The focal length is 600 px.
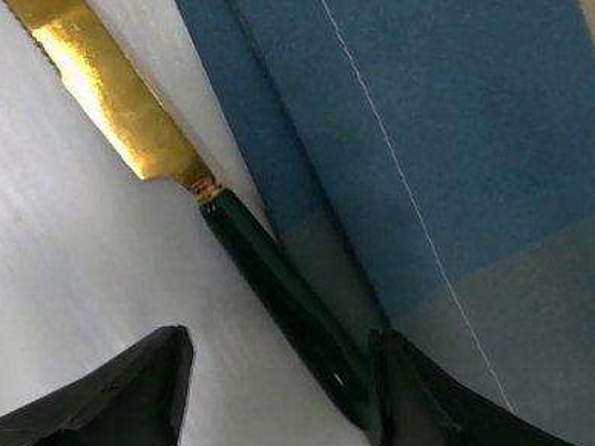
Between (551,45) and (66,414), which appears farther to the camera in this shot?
(551,45)

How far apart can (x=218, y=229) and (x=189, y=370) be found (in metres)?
0.04

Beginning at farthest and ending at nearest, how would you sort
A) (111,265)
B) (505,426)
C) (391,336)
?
(111,265), (391,336), (505,426)

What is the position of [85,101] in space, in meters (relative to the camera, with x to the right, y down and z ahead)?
(-0.052, -0.029, 0.149)

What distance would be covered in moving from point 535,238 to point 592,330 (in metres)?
0.04

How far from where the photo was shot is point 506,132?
6.25 inches

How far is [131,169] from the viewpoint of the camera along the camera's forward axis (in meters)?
0.15

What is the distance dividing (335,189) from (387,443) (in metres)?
0.07

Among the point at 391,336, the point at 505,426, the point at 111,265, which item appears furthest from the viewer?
the point at 111,265

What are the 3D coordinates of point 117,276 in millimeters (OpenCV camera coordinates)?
(-48, 14, 159)

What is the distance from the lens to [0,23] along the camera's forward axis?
0.470 feet

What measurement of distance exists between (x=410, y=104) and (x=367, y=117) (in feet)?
0.04

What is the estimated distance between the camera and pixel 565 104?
0.520 feet

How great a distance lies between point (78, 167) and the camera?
152 mm

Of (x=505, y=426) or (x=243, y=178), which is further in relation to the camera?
(x=243, y=178)

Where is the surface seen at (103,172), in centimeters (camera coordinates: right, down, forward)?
(-4.9, -1.3, 15.3)

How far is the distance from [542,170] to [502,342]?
50 millimetres

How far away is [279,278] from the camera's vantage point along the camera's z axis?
159 mm

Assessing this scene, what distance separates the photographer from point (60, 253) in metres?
0.16

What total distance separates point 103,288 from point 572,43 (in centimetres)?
13.7

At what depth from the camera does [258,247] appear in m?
0.16

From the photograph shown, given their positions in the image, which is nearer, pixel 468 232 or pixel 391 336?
pixel 391 336

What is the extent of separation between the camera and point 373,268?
164 mm
